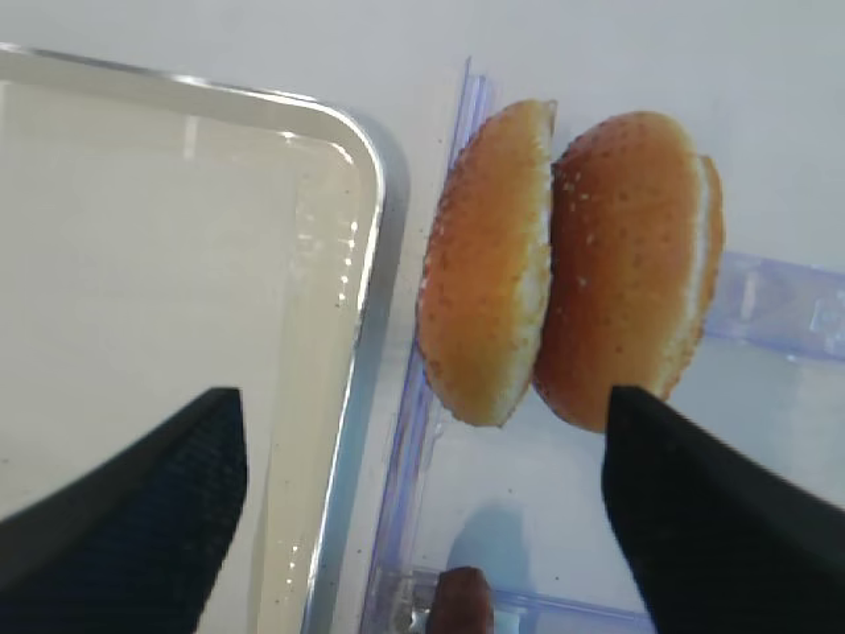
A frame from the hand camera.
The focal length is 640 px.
TCP to the tray seen at (189,237) along tool axis: 13 centimeters.
lateral move to align with the tray seen at (189,237): Left: 9 centimeters.
